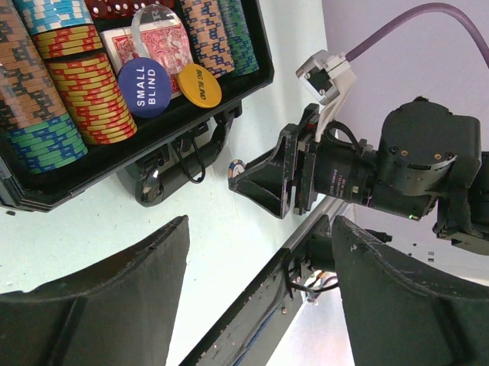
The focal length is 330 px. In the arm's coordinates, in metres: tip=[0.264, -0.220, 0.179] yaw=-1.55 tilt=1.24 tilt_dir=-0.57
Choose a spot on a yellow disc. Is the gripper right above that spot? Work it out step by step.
Yellow disc: at (198, 83)
Spot straight below the gripper: (56, 212)
Error right in the image ~ 0.107 m
Error up in the image ~ 0.118 m
Image right, in the arm's axes = (cos(yaw), sin(yaw)) = (cos(-1.55), sin(-1.55)) = (0.021, -1.000)
Image up, in the arm's axes = (-sin(yaw), cos(yaw)) = (1.000, 0.021)
Move = error right * image right + error up * image up = 0.107 * (0.021, -1.000) + 0.118 * (1.000, 0.021) = (0.120, -0.105) m
New position = tip + move = (0.264, -0.220) + (0.120, -0.105) = (0.384, -0.325) m
Length of the move = sqrt(0.120**2 + (-0.105)**2) = 0.159 m
Lined up (within 0.02 m)? 0.159 >= 0.02, so no
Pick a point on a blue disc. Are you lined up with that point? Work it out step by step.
Blue disc: at (144, 79)
Spot straight below the gripper: (56, 212)
Error right in the image ~ 0.047 m
Error up in the image ~ 0.105 m
Image right, in the arm's axes = (cos(yaw), sin(yaw)) = (cos(-1.55), sin(-1.55)) = (0.021, -1.000)
Image up, in the arm's axes = (-sin(yaw), cos(yaw)) = (1.000, 0.021)
Move = error right * image right + error up * image up = 0.047 * (0.021, -1.000) + 0.105 * (1.000, 0.021) = (0.106, -0.045) m
New position = tip + move = (0.264, -0.220) + (0.106, -0.045) = (0.370, -0.265) m
Length of the move = sqrt(0.106**2 + (-0.045)**2) = 0.115 m
Lined up (within 0.02 m)? 0.115 >= 0.02, so no
